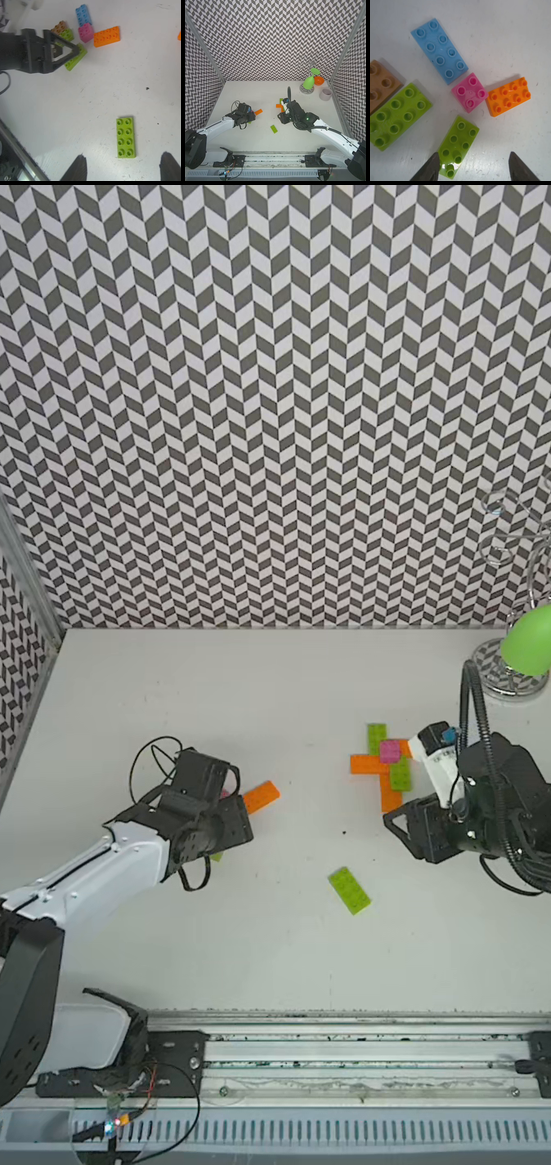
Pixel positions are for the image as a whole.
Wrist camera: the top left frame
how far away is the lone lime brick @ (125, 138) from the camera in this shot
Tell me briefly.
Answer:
The lone lime brick @ (125, 138) has a depth from the camera of 26.2 cm.
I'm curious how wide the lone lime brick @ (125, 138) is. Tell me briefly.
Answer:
The width of the lone lime brick @ (125, 138) is 3.1 cm.
